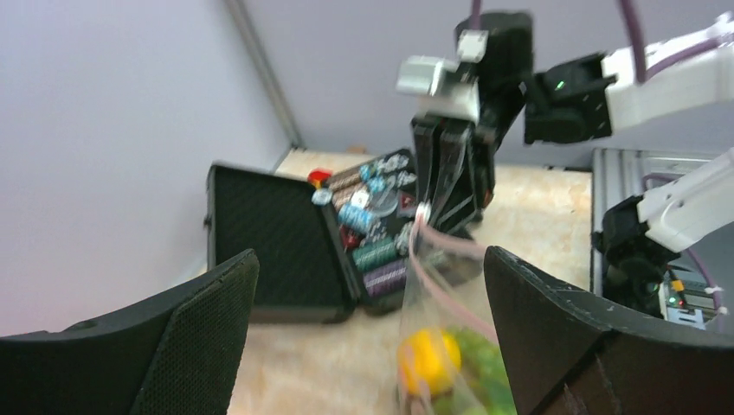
The lateral move that lines the hand up with the yellow lemon at <429, 354> is 6.0 centimeters to the right.
Looking down the gripper's axis, the fingertips are behind the yellow lemon at <429, 354> by 5.5 centimeters.
